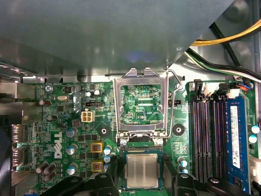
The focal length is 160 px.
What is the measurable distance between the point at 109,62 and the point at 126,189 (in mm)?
123

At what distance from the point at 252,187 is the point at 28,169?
0.21 m

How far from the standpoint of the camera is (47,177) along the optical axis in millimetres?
149

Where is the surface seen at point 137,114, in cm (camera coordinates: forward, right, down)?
(16.4, 0.7, 1.4)

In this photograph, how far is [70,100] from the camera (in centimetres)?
16.4

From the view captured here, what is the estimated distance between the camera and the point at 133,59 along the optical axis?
0.385 feet

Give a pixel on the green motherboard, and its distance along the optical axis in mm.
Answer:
[61, 123], 163 mm

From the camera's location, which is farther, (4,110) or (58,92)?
(58,92)

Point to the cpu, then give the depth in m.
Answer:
(141, 170), 0.154 m

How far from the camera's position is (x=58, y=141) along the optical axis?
6.38 inches

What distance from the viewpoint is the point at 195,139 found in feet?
0.52

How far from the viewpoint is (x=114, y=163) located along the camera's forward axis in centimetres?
14.1

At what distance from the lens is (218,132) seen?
0.16 m

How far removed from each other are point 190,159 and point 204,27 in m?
0.13

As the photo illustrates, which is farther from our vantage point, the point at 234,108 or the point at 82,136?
the point at 82,136

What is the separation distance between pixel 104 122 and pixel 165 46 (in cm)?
10.0

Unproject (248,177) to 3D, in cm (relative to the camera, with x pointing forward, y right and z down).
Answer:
(12.8, 9.5, 6.2)

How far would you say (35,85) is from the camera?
6.49 inches

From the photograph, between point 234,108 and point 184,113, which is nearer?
point 234,108
